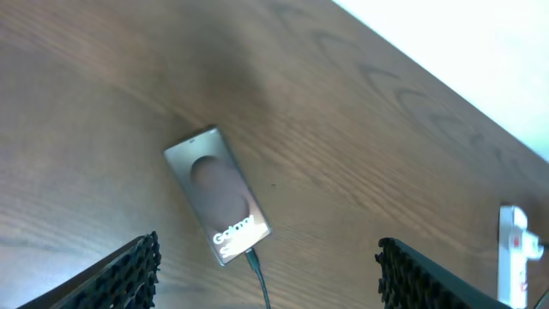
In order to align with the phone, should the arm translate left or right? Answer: left
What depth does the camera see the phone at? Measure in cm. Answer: 35.6 centimetres
